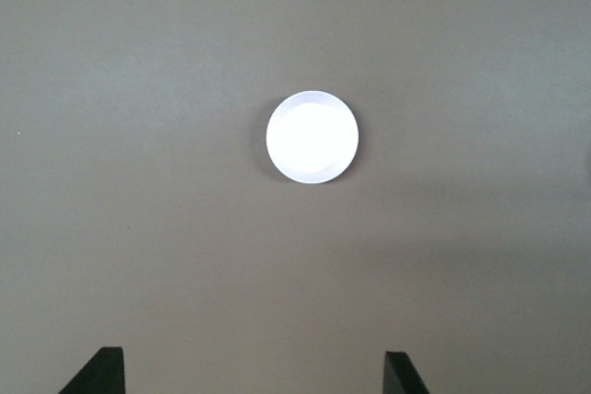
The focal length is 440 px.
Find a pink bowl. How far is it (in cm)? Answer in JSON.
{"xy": [312, 137], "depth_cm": 61.1}
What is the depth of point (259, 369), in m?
0.681
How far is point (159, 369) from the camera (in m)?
0.690
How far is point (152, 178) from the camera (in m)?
0.638
